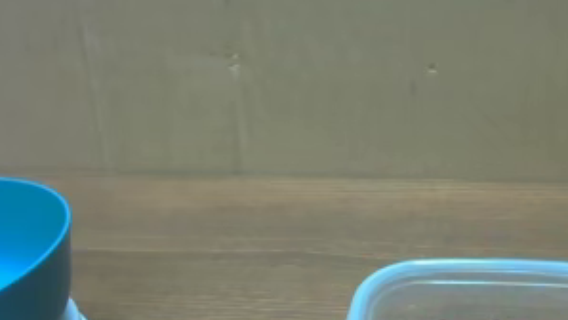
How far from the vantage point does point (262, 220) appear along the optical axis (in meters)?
0.564

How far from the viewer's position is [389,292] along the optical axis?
331 millimetres

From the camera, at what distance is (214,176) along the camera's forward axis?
67.0 cm

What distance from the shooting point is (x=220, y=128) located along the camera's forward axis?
2.147ft

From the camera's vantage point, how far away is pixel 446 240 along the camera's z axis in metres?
0.504

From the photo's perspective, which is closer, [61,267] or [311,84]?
[61,267]

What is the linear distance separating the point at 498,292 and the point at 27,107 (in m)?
0.538

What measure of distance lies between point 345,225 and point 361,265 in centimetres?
7.0

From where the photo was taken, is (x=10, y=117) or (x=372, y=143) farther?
(x=10, y=117)

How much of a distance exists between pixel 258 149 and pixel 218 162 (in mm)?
47

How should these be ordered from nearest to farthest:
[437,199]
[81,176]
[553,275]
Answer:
1. [553,275]
2. [437,199]
3. [81,176]

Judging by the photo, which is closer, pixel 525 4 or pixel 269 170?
pixel 525 4

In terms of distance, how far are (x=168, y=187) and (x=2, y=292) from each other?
359 millimetres

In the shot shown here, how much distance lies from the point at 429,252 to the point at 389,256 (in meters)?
0.033

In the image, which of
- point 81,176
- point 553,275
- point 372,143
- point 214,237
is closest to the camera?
point 553,275

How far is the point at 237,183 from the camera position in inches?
25.35

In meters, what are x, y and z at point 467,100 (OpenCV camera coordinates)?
(0.180, -0.059, 0.588)

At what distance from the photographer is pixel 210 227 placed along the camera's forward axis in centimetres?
55.9

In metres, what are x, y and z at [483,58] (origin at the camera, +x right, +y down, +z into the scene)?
(0.189, -0.097, 0.570)

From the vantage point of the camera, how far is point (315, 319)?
41.8cm

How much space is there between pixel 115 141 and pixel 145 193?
79 millimetres

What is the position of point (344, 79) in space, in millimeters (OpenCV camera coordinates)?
(60, -78, 607)

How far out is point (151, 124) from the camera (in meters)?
0.669
